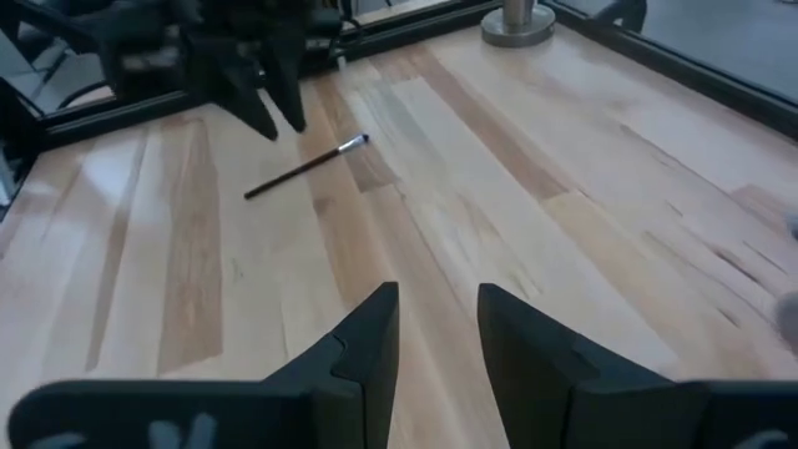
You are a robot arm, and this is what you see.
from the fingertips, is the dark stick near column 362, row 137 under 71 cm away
Yes
